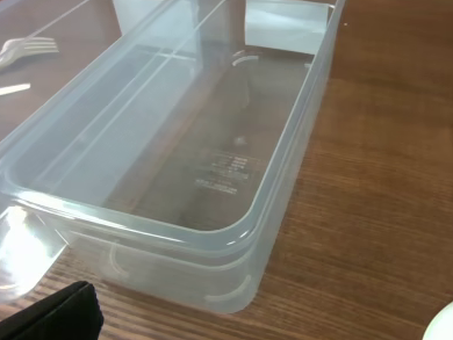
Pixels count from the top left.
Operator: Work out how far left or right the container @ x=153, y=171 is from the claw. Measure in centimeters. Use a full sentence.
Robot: Lining my fingers up with the container @ x=153, y=171 takes a sideways move of 10 centimeters to the left.
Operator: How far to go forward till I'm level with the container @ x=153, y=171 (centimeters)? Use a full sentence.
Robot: Projected onto the approach axis, the distance from the fingertips to the container @ x=153, y=171 comes to 20 centimeters.
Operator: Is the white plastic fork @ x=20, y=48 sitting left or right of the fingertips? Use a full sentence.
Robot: For alignment with the white plastic fork @ x=20, y=48, the direction of travel is left.
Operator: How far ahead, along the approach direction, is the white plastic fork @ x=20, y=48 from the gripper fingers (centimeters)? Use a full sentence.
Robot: The gripper's remaining advance to be level with the white plastic fork @ x=20, y=48 is 25 centimeters.
